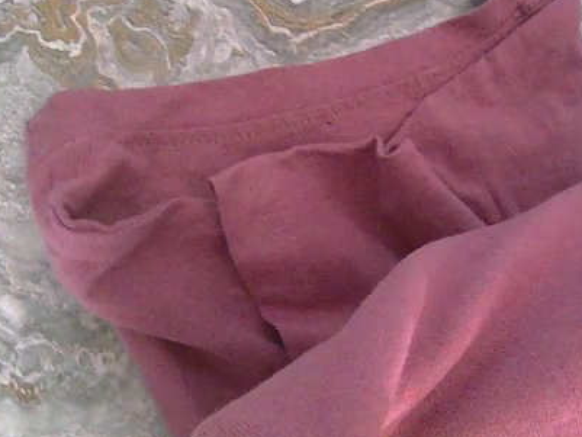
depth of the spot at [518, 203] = 9.1 in
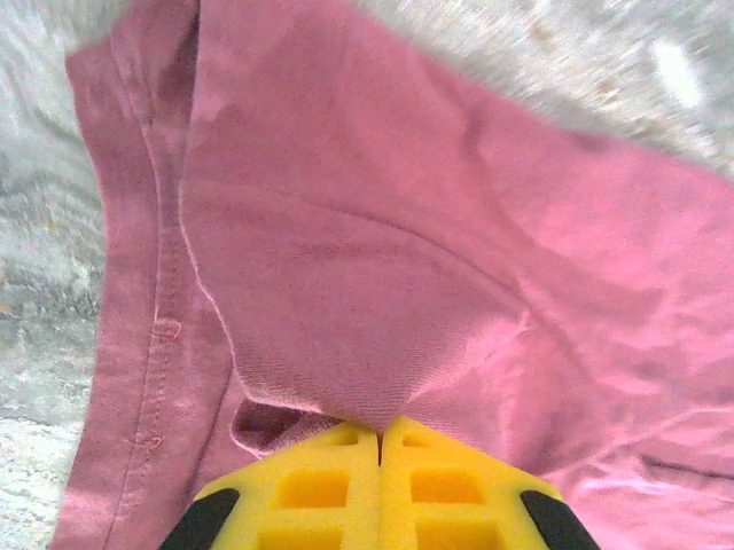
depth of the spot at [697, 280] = 7.5 in
